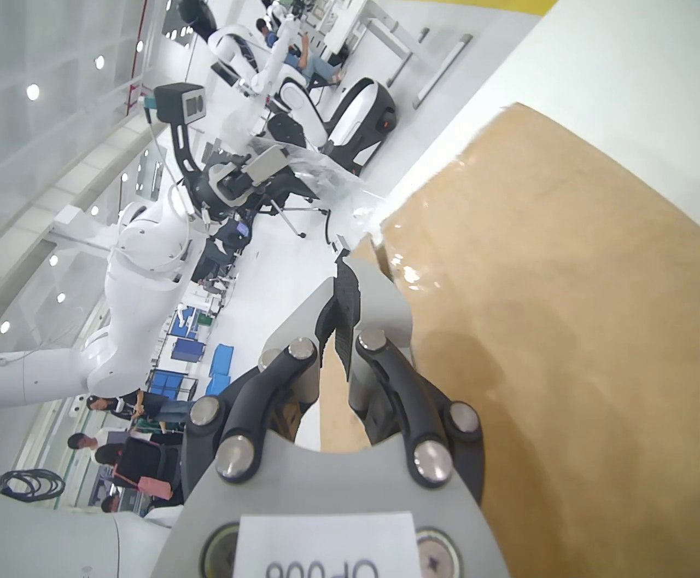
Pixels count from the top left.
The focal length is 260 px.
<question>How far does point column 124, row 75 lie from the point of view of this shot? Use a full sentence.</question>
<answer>Point column 124, row 75 is at a depth of 537.0 cm.</answer>
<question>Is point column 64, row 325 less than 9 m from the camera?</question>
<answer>Yes</answer>
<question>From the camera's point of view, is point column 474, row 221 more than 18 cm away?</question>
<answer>No</answer>
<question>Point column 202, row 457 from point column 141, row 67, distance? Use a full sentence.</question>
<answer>The straight-line distance between point column 202, row 457 and point column 141, row 67 is 841.5 cm.</answer>
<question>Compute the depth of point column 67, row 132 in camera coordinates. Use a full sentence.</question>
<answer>Point column 67, row 132 has a depth from the camera of 466.0 cm.</answer>
